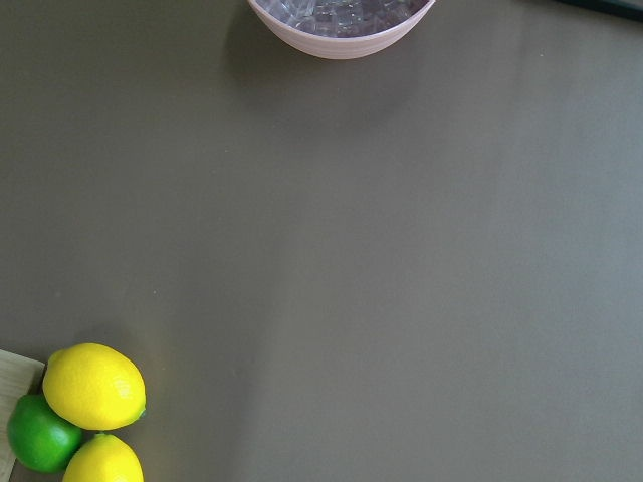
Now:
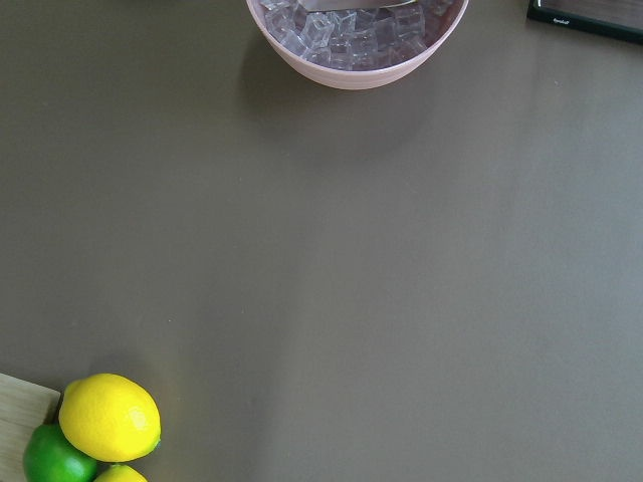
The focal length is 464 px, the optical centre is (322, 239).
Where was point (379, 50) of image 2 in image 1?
[364, 19]
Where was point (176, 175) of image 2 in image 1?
[159, 145]
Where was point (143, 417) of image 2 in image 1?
[127, 385]
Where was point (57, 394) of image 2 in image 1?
[41, 365]
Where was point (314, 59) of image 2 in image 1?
[299, 27]
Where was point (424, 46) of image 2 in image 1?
[409, 14]
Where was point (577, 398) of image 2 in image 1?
[556, 366]
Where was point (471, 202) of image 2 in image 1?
[456, 174]
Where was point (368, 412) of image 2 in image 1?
[352, 380]
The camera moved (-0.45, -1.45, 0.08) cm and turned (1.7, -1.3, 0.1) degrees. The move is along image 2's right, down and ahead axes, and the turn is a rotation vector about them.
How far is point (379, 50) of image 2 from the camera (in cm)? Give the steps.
In image 1: (364, 19)
Lens distortion: small
Corrected for the turn = (364, 19) rotated by (-1.7, 1.3, -0.1) degrees = (374, 35)
Shift in y = 35 - 50 = -15 px
Pixels from centre = 35 - 239 = -204 px
Depth = (focal length · move down - pixels from centre · move ahead) / shift = (464 · (-1.45) - (-204) · 0.08) / (-15) = (-672.8 - (-16.32)) / (-15) = -656.48 / (-15) = 43.8 cm
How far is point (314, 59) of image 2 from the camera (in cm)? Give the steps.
In image 1: (299, 27)
Lens distortion: small
Corrected for the turn = (299, 27) rotated by (-1.7, 1.3, -0.1) degrees = (309, 44)
Shift in y = 44 - 59 = -15 px
Pixels from centre = 44 - 239 = -195 px
Depth = (focal length · move down - pixels from centre · move ahead) / shift = (464 · (-1.45) - (-195) · 0.08) / (-15) = (-672.8 - (-15.6)) / (-15) = -657.2 / (-15) = 43.8 cm
